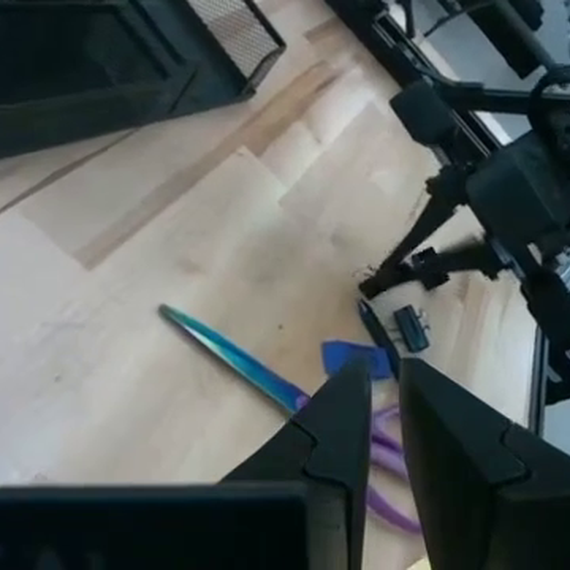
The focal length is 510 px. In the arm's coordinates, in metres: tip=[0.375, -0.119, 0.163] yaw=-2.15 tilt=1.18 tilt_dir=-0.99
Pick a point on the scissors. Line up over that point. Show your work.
Scissors: at (266, 380)
Going straight down, the gripper lands at: (93, 513)
Gap right in the image ≈ 0.067 m
Gap up in the image ≈ 0.078 m
Image right, in the arm's axes = (cos(yaw), sin(yaw)) = (cos(-2.15), sin(-2.15)) = (-0.547, -0.837)
Image up, in the arm's axes = (-sin(yaw), cos(yaw)) = (0.837, -0.547)
Move = gap right × image right + gap up × image up = 0.067 × (-0.547, -0.837) + 0.078 × (0.837, -0.547) = (0.029, -0.099) m
Target = tip + move = (0.375, -0.119) + (0.029, -0.099) = (0.404, -0.218) m
Distance to move = √(0.029² + (-0.099)²) = 0.103 m
Lined up before the move (within 0.02 m)? 0.103 ≥ 0.02, so no
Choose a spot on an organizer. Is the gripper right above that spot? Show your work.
Organizer: at (35, 73)
Going straight down, the gripper lands at: (93, 513)
Gap right in the image ≈ -0.093 m
Gap up in the image ≈ 0.199 m
Image right, in the arm's axes = (cos(yaw), sin(yaw)) = (cos(-2.15), sin(-2.15)) = (-0.547, -0.837)
Image up, in the arm's axes = (-sin(yaw), cos(yaw)) = (0.837, -0.547)
Move = gap right × image right + gap up × image up = -0.093 × (-0.547, -0.837) + 0.199 × (0.837, -0.547) = (0.217, -0.031) m
Target = tip + move = (0.375, -0.119) + (0.217, -0.031) = (0.592, -0.150) m
Distance to move = √(0.217² + (-0.031)²) = 0.219 m
Lined up (within 0.02 m)? 0.219 ≥ 0.02, so no
